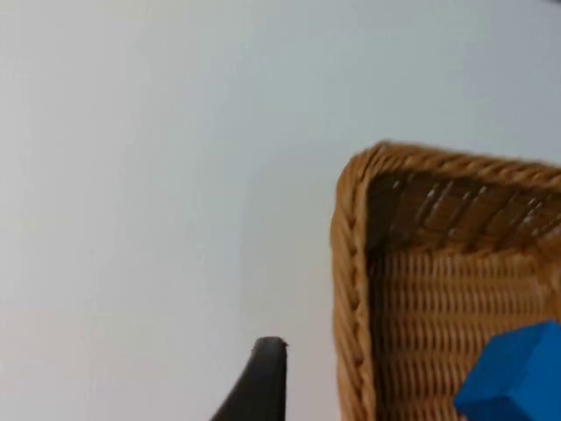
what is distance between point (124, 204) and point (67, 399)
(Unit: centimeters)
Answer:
It's about 10.5 centimeters.
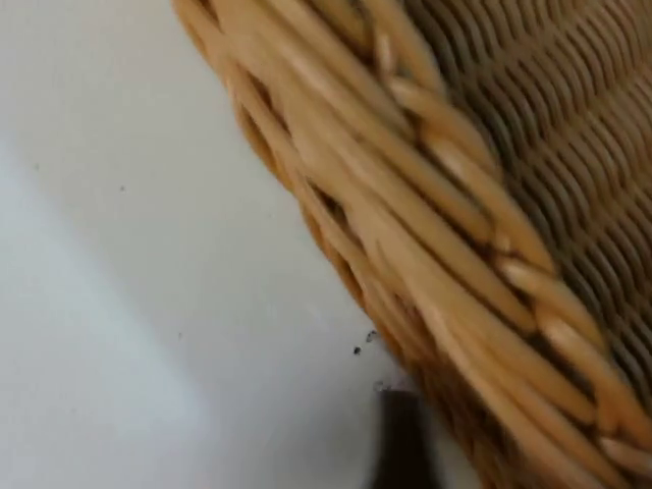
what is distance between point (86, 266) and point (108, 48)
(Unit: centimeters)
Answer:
It's about 4.5 centimeters.
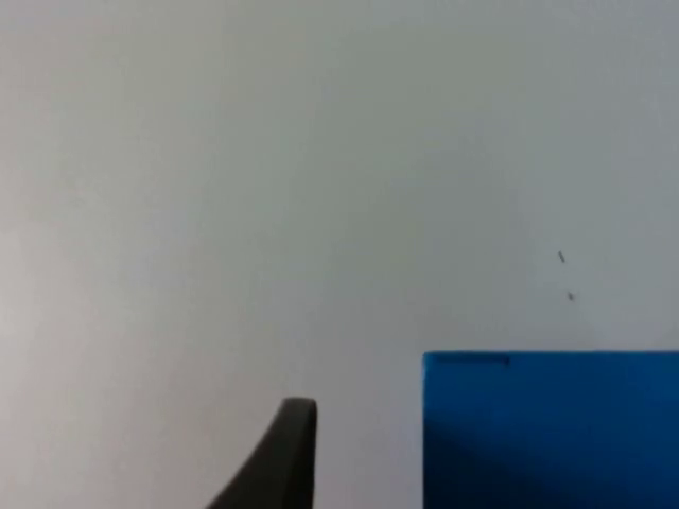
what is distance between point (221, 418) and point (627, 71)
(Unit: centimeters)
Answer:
It's about 15.5 centimeters.
